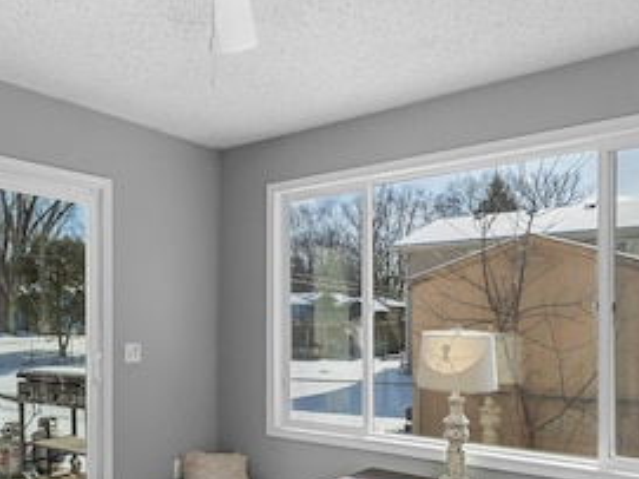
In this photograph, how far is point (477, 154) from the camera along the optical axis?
3430 mm

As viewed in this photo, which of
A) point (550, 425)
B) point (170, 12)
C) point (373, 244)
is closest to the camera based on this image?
point (170, 12)

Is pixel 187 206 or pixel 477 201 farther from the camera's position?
pixel 187 206

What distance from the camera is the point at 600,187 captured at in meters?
3.14

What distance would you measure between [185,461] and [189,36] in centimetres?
254

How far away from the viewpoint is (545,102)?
3.27 metres

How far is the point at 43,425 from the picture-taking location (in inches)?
127

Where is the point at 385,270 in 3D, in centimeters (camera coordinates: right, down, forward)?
(37, 21, 378)

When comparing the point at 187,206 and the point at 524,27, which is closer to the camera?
the point at 524,27

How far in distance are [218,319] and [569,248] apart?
230 centimetres

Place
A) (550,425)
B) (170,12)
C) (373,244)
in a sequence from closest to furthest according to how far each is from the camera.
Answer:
(170,12) → (550,425) → (373,244)

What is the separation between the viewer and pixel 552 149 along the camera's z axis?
10.7 feet

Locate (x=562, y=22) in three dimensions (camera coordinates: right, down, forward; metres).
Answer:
(0.97, -0.85, 2.82)

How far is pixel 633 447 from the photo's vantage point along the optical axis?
9.57ft

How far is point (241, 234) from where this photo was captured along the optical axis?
170 inches

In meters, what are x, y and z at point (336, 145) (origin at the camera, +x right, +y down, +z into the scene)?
(0.08, -0.54, 3.96)

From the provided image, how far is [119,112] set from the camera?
3.69 metres

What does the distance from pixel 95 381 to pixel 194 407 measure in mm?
829

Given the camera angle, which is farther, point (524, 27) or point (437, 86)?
point (437, 86)

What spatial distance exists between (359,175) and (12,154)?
1.92m

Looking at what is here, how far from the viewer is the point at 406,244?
3722 mm

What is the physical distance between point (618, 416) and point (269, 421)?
202 cm

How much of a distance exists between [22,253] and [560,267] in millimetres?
2764
